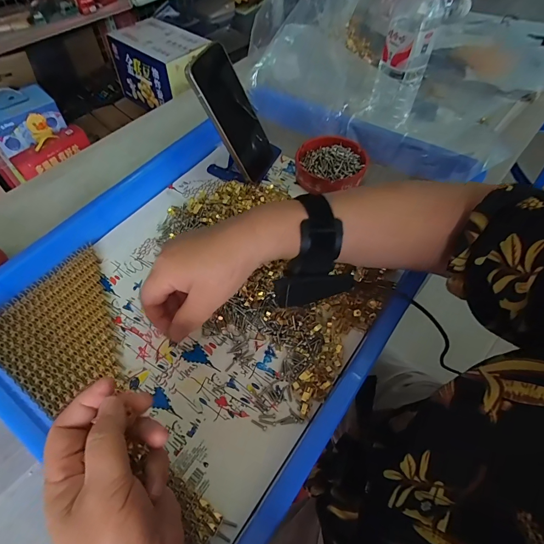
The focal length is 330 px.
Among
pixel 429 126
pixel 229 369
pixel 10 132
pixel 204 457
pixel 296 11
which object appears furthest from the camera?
pixel 10 132

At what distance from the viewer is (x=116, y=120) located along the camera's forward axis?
165.5 centimetres

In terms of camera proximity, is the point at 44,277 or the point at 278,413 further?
the point at 44,277

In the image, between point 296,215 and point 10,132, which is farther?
point 10,132

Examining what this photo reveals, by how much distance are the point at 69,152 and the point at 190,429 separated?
149.6 centimetres

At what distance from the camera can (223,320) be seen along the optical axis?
0.348m

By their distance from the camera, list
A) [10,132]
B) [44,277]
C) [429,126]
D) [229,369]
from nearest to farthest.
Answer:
[229,369], [44,277], [429,126], [10,132]

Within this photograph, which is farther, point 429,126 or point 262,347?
point 429,126

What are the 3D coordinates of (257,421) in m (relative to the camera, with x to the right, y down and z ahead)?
(-0.014, 0.138, 0.289)

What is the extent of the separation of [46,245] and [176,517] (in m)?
0.330

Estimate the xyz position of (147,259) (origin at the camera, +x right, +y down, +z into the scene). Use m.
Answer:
(-0.156, -0.014, 0.403)

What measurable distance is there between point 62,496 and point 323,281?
0.243m

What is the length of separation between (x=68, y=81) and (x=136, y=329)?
6.421 ft

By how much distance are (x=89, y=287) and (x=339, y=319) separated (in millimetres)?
285

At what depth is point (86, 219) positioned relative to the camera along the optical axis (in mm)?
405

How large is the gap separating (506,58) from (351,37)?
31.5cm

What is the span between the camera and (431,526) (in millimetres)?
210

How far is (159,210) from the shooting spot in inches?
17.83

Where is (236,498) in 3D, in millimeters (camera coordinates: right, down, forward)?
(-30, 186, 252)

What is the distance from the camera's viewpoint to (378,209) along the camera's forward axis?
288 mm

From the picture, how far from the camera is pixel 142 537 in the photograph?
16.1 centimetres

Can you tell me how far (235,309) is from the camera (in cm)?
35.6

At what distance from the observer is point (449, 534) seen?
202 mm
